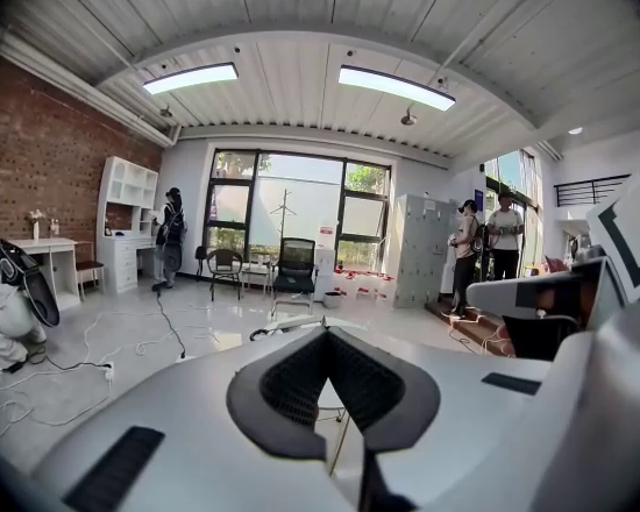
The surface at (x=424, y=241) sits 249 cm from the camera.
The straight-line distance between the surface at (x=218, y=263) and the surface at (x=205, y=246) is 93 cm.
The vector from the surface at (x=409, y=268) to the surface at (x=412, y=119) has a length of 204 cm.
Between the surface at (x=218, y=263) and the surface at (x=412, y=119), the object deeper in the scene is the surface at (x=218, y=263).
